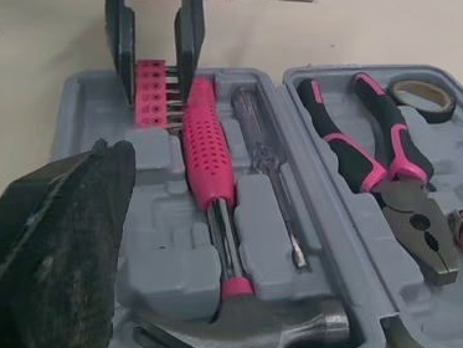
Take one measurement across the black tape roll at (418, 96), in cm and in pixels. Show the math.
True size ≈ 4.4 cm
Edges: (391, 83), (453, 114)
Size in the image = √((453 − 391)² + (114 − 83)²) = 69 px
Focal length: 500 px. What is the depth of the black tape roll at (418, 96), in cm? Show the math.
Distance from the camera = focal length × true size ÷ size in the image = 500 × 4.4 ÷ 69 = 31.9 cm
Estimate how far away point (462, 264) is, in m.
0.215
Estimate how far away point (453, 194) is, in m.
0.249
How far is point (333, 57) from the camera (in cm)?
38.9
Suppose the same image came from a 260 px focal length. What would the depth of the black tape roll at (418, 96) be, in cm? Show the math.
Distance from the camera = focal length × true size ÷ size in the image = 260 × 4.4 ÷ 69 = 16.6 cm
